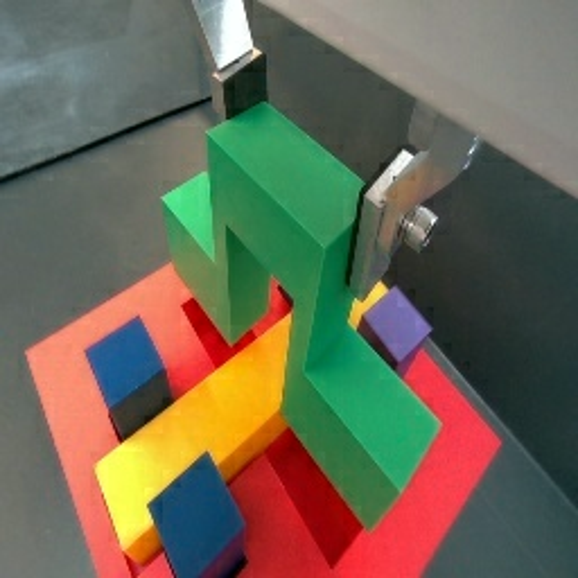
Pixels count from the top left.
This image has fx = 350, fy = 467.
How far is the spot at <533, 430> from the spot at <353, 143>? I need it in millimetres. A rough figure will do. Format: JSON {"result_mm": 251}
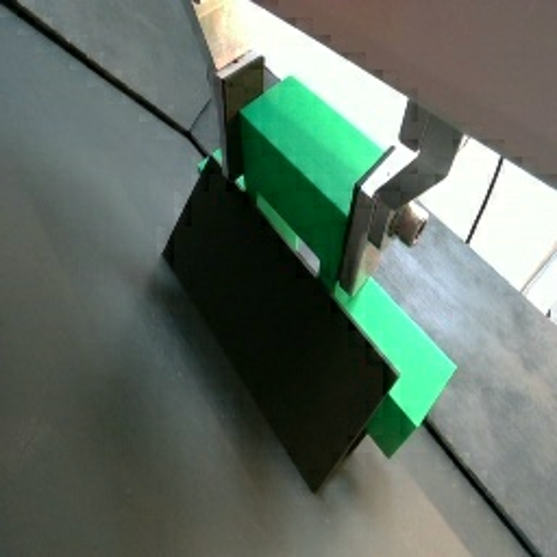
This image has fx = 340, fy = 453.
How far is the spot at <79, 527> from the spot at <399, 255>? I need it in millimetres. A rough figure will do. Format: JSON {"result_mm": 403}
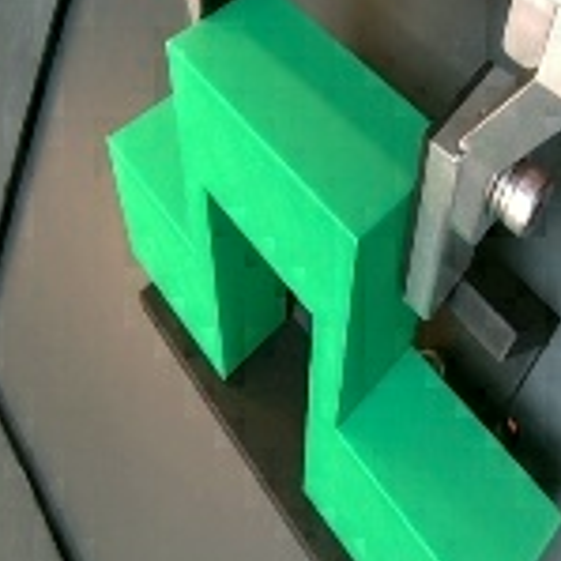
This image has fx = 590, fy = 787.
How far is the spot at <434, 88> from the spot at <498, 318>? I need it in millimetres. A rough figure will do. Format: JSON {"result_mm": 81}
